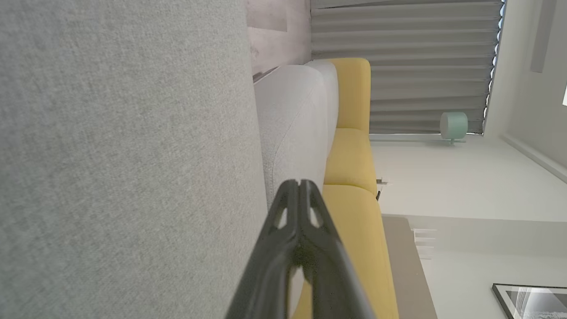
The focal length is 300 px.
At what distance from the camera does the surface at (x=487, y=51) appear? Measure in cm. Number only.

314.8

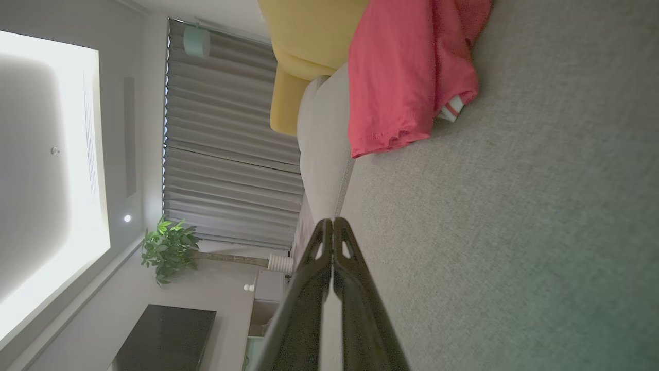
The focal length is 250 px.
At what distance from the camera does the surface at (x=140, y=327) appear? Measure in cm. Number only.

239.0

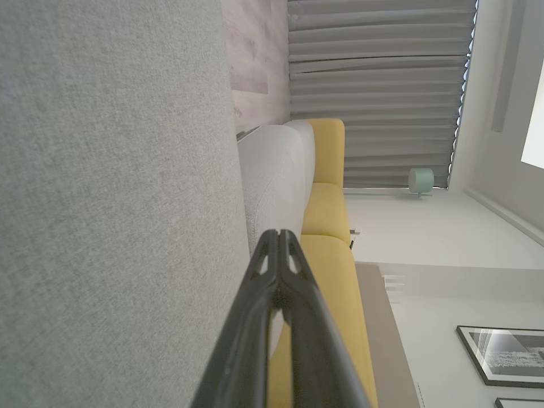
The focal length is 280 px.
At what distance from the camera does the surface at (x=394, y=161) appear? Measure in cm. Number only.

353.1

